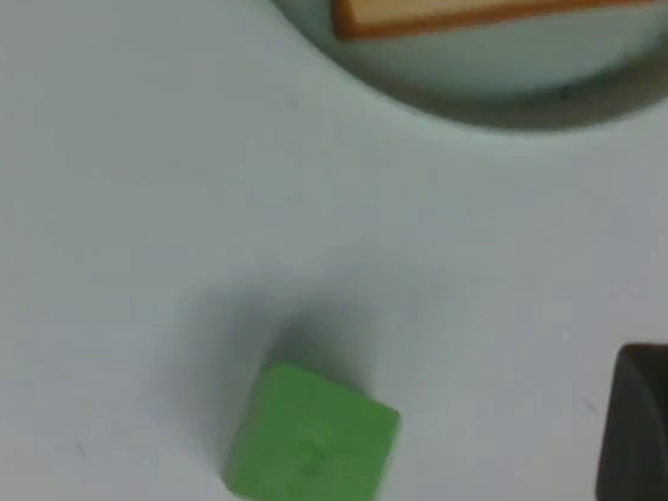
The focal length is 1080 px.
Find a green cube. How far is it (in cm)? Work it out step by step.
Location: (315, 435)
Edges: (243, 422), (381, 478)
Size in the image = sqrt((381 - 243)^2 + (478 - 422)^2) = 149 px
Real size: about 3.7 cm
Depth = focal length * real size / size in the image = 1080 * 3.7 / 149 = 26.8 cm
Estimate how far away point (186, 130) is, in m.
0.315
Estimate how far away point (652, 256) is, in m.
0.327
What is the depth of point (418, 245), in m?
0.318
